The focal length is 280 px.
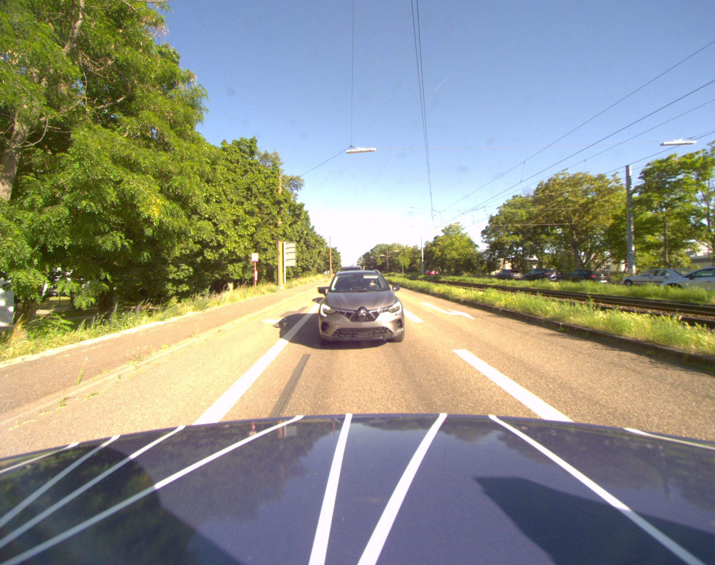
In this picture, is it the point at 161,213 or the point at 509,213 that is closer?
the point at 161,213

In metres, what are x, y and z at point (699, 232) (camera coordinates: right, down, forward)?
(27.17, -4.04, 22.92)

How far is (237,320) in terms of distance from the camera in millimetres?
9797

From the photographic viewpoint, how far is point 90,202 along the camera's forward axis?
537 centimetres

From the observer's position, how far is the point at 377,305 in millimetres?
5623

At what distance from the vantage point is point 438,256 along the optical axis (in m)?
78.9

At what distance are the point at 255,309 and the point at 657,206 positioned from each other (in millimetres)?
31776

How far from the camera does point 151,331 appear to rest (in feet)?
27.4

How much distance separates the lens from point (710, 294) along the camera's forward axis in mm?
10556

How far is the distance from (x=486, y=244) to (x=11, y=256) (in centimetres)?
6019

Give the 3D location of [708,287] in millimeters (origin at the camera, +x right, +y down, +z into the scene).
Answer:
(15548, 196, 12836)

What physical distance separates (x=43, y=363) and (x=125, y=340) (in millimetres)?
1838

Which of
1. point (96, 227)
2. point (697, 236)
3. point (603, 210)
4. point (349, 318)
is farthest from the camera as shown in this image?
point (603, 210)

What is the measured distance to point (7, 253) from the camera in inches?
212

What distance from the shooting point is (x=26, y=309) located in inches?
290

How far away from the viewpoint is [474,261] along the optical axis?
62532mm

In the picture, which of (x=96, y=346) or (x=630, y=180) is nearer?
(x=96, y=346)

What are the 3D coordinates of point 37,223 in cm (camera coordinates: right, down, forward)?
(-668, -122, 560)

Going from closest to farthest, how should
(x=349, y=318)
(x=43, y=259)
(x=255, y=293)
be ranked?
(x=349, y=318), (x=43, y=259), (x=255, y=293)

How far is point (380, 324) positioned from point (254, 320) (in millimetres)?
6640

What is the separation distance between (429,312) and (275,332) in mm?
5834

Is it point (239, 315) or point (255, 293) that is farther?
point (255, 293)

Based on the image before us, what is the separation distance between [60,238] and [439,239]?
6978cm
